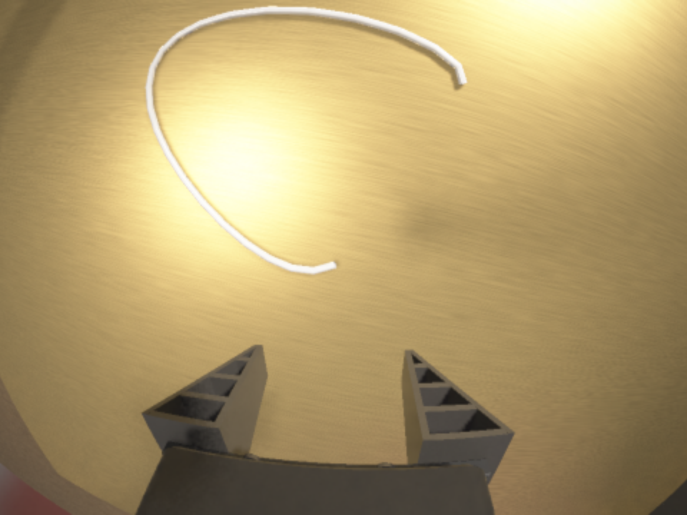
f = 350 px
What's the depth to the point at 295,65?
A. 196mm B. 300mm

A

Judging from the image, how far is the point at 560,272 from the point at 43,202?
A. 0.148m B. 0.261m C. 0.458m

C

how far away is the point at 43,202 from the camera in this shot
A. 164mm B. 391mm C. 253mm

C

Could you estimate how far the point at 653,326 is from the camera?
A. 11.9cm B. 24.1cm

B

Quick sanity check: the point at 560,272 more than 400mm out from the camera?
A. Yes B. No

B

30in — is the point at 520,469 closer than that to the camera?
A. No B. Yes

B

